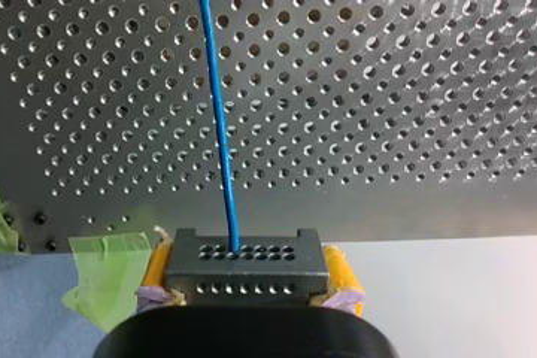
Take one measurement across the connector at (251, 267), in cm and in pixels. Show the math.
Physical span ~ 4.0 cm
Opposite edges: (166, 267), (325, 267)
Span in pixels = 325 - 166 = 159 px
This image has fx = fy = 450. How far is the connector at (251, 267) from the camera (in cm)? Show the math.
Depth = focal length * physical span / span in pixels = 450 * 4.0 / 159 = 11.3 cm
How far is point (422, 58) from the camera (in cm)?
30.5
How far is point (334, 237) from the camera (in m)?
0.394
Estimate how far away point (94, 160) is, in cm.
35.4
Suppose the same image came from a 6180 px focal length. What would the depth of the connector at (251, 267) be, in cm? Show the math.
Depth = focal length * physical span / span in pixels = 6180 * 4.0 / 159 = 155.5 cm
